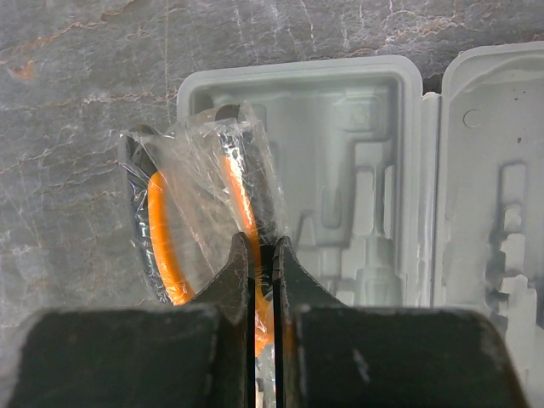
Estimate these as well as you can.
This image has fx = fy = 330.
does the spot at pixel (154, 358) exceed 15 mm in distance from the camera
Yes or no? Yes.
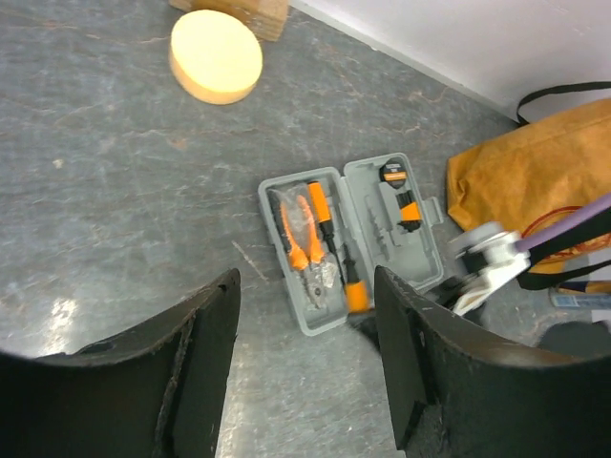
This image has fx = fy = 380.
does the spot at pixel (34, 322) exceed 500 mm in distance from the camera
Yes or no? No.
